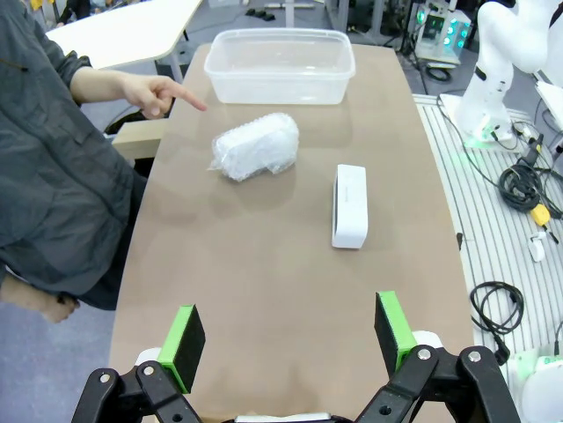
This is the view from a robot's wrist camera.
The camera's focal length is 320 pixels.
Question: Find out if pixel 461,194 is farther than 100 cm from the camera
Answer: no

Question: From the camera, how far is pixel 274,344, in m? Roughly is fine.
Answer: 0.45 m

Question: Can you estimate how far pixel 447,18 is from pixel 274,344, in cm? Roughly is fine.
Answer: 274 cm

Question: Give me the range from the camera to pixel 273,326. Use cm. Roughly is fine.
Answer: 46 cm

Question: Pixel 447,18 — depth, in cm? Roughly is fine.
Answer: 201 cm

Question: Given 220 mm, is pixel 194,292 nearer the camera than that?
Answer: no

